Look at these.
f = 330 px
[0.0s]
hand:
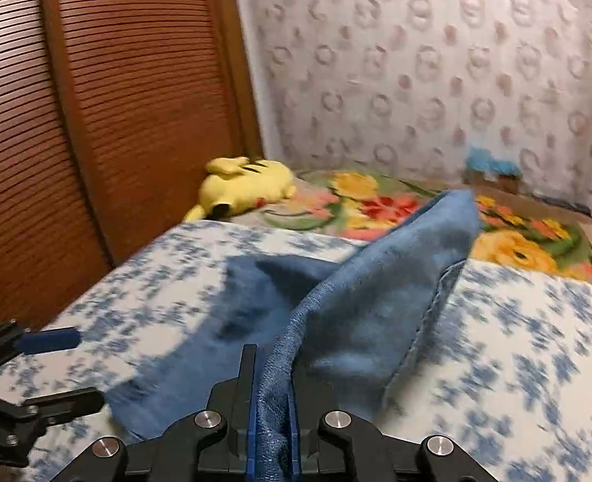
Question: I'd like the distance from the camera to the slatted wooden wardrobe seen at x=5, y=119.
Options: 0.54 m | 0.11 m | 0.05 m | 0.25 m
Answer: 0.54 m

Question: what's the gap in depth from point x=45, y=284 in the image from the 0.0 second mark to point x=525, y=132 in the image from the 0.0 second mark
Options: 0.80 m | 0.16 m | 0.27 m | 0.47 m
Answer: 0.80 m

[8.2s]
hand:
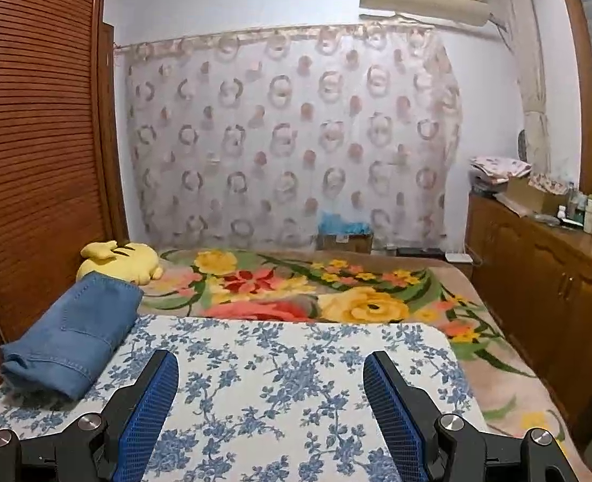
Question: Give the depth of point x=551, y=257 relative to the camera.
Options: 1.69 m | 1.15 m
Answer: 1.15 m

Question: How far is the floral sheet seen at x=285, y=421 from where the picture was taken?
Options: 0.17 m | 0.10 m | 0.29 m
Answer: 0.29 m

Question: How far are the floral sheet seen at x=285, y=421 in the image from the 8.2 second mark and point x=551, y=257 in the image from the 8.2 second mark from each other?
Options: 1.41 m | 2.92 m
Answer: 1.41 m

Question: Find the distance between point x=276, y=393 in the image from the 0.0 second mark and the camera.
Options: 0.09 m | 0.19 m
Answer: 0.09 m

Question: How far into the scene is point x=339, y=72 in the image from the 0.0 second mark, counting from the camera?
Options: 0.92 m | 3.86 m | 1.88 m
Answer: 1.88 m

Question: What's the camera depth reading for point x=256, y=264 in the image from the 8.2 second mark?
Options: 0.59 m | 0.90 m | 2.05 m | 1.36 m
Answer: 1.36 m

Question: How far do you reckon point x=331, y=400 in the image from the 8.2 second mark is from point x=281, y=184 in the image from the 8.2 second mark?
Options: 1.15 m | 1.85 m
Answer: 1.85 m

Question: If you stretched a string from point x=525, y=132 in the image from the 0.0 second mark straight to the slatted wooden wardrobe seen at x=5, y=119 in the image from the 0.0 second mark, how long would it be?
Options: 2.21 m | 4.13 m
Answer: 2.21 m

